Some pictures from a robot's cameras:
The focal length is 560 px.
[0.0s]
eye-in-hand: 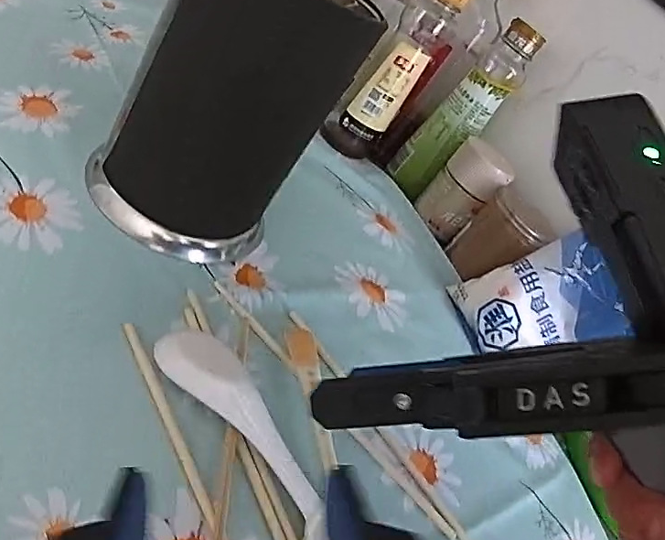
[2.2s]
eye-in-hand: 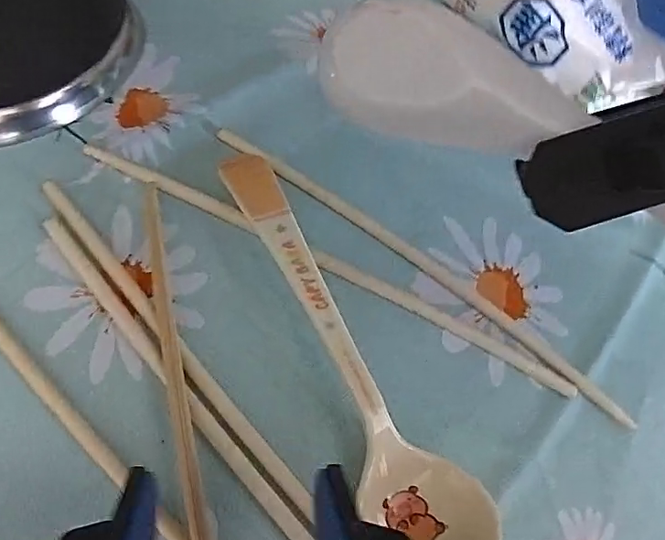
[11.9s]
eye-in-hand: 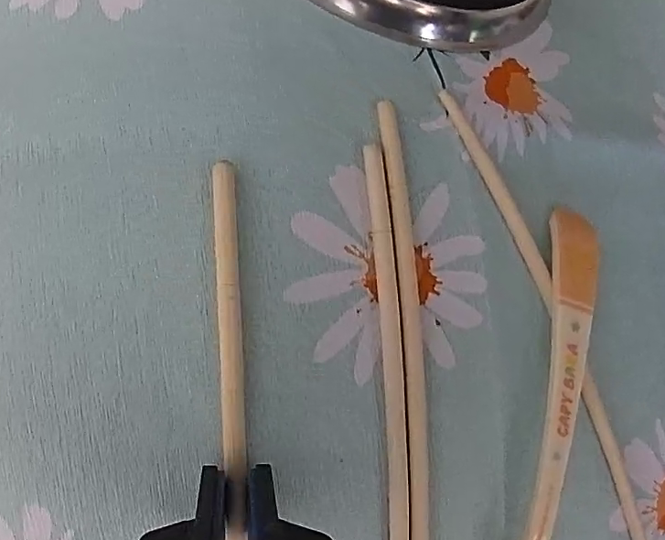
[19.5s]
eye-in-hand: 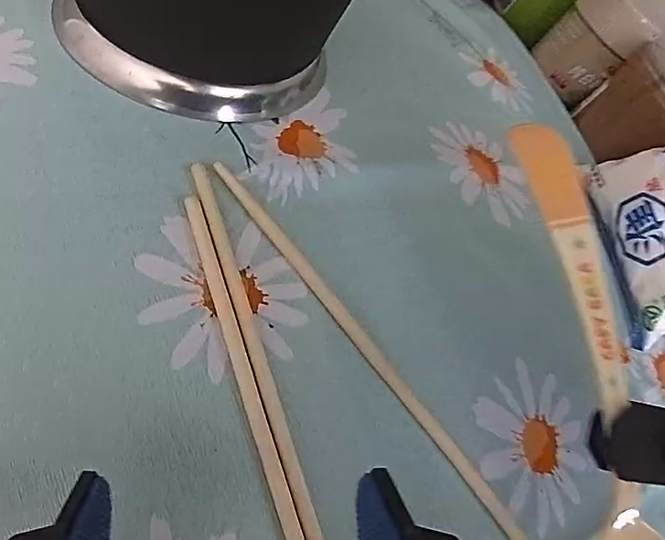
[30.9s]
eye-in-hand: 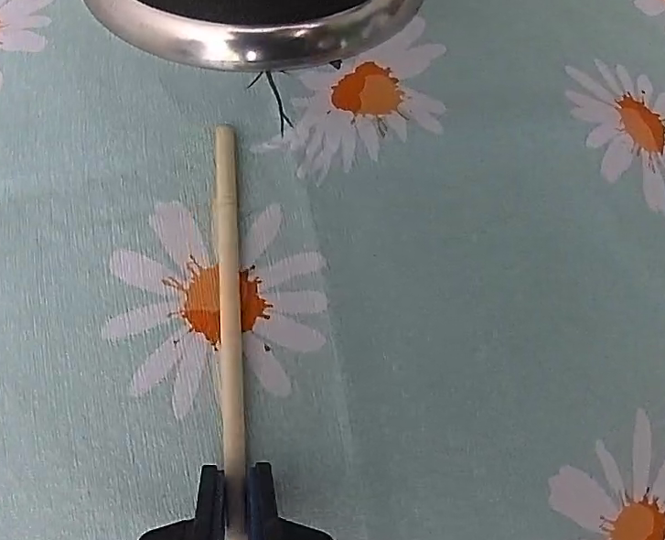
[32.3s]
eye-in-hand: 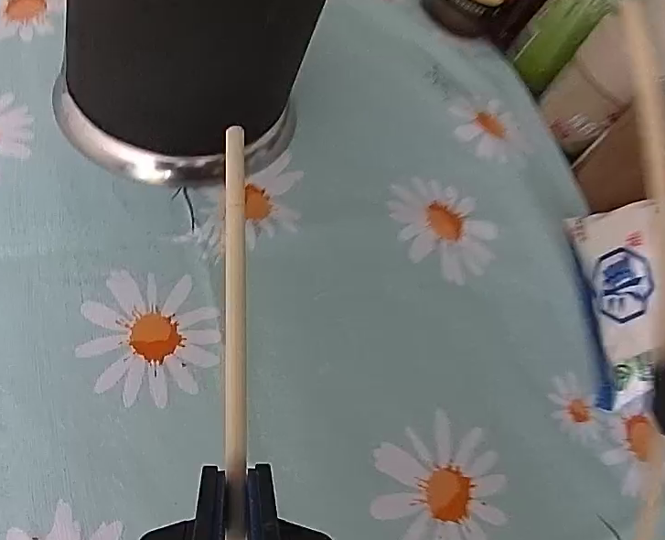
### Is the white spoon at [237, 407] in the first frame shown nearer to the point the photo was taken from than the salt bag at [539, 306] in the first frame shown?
Yes.

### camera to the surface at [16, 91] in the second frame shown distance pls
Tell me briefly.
16.7 cm, roughly.

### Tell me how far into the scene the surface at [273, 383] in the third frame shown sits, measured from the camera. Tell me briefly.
It's roughly 12.9 cm from the lens.

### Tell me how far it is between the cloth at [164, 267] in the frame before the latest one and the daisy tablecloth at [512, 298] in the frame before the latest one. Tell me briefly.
I get 9.0 cm.

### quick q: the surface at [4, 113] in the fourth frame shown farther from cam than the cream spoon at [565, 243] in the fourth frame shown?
Yes.

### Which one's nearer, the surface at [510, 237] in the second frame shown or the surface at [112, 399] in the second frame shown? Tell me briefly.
Looks like the surface at [112, 399] in the second frame shown.

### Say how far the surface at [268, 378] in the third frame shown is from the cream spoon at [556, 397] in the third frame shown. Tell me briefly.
I'd say 7.6 cm.

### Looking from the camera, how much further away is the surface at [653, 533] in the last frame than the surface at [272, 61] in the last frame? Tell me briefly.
3.3 cm behind.

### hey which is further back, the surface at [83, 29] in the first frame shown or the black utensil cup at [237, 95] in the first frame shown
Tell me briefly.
The surface at [83, 29] in the first frame shown, I'd say.

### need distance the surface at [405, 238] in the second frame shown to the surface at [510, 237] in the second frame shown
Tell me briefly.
Just about 4.9 cm.

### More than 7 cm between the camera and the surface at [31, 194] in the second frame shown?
Yes.

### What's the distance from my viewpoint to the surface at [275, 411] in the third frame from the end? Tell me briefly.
It's 15.6 cm away.

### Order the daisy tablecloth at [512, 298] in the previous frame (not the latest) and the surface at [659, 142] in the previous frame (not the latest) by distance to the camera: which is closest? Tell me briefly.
The closer one is the daisy tablecloth at [512, 298] in the previous frame (not the latest).

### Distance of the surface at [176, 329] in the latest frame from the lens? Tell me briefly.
It's 20.7 cm away.

